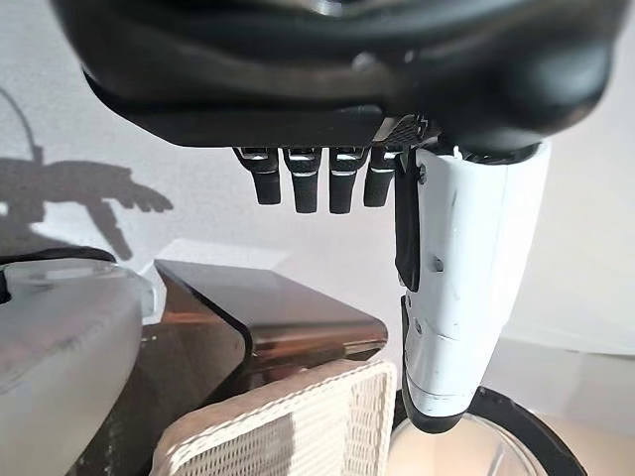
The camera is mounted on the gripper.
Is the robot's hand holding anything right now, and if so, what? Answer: Nothing that I can see.
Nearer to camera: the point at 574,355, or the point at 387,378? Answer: point at 387,378
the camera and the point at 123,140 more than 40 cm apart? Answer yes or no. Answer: yes
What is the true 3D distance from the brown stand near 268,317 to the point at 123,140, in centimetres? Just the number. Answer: 41.3
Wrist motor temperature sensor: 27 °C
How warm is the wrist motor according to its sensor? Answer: 27 °C
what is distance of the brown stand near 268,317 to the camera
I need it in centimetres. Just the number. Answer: 38.1
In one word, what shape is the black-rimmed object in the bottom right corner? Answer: Round
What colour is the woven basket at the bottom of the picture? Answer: The woven basket is a creamy off-white.
